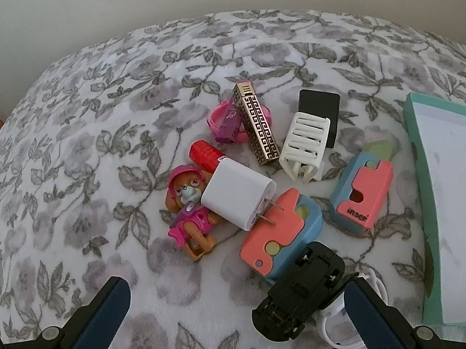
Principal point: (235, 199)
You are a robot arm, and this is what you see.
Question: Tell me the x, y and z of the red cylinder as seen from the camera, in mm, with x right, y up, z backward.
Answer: [-29, 46, -222]

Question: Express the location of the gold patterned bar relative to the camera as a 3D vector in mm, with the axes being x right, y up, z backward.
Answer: [24, 54, -213]

